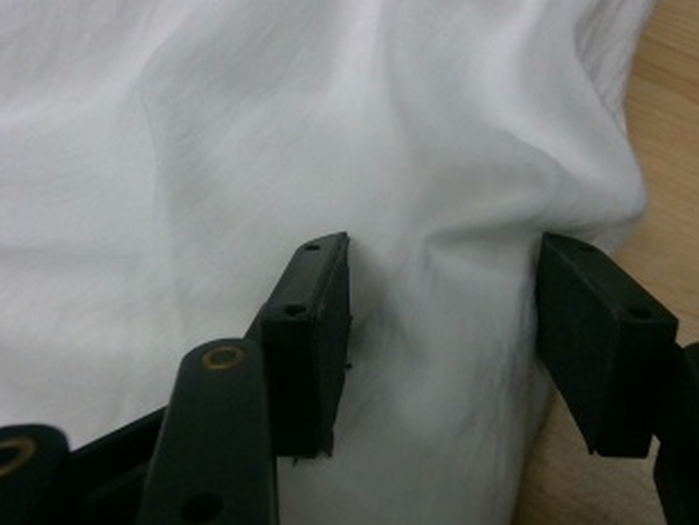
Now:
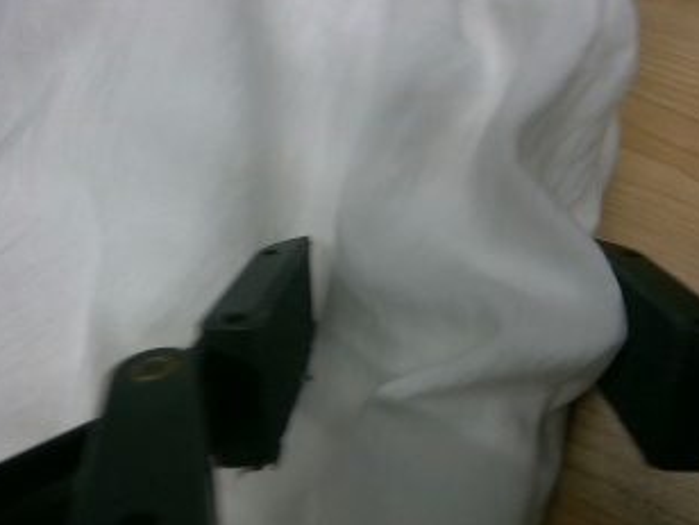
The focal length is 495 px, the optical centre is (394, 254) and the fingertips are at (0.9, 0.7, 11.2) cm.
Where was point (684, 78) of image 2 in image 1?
[686, 26]
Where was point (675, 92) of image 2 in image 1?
[679, 36]
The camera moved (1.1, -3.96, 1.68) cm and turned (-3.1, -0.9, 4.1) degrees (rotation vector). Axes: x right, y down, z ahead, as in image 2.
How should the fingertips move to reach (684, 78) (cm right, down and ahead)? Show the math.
Same point in image 1: (686, 26)
Lens distortion: small
With the camera's turn undone = (686, 26) rotated by (3.1, 0.9, -4.1) degrees = (686, -31)
Disparity in y = -31 - 78 = -109 px
Pixels from centre = -31 - 254 = -285 px
Depth = (focal length * move down - pixels from centre * move ahead) / disparity = (495 * (-3.96) - (-285) * 1.68) / (-109) = (-1960.2 - (-478.8)) / (-109) = -1481.4 / (-109) = 13.6 cm
Right of the camera = (x - centre x) * depth / focal length = (684 - 394) * 13.6 / 495 = 8.0 cm
Down from the camera = (y - centre y) * depth / focal length = (78 - 254) * 13.6 / 495 = -4.8 cm
Offset = (right, down, depth) - fingertips = (8.0, -4.8, 13.6) - (0.9, 0.7, 11.2) = (7.1, -5.5, 2.4) cm
Between the fingers? no
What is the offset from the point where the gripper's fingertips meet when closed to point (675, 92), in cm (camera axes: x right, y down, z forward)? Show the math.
Same point in image 1: (679, 36)
Lens distortion: small
With the camera's turn undone = (679, 36) rotated by (3.1, 0.9, -4.1) degrees = (679, -20)
Disparity in y = -20 - 92 = -112 px
Pixels from centre = -20 - 254 = -274 px
Depth = (focal length * move down - pixels from centre * move ahead) / disparity = (495 * (-3.96) - (-274) * 1.68) / (-112) = (-1960.2 - (-460.32)) / (-112) = -1499.88 / (-112) = 13.4 cm
Right of the camera = (x - centre x) * depth / focal length = (675 - 394) * 13.4 / 495 = 7.6 cm
Down from the camera = (y - centre y) * depth / focal length = (92 - 254) * 13.4 / 495 = -4.4 cm
Offset = (right, down, depth) - fingertips = (7.6, -4.4, 13.4) - (0.9, 0.7, 11.2) = (6.7, -5.1, 2.2) cm
Between the fingers? no
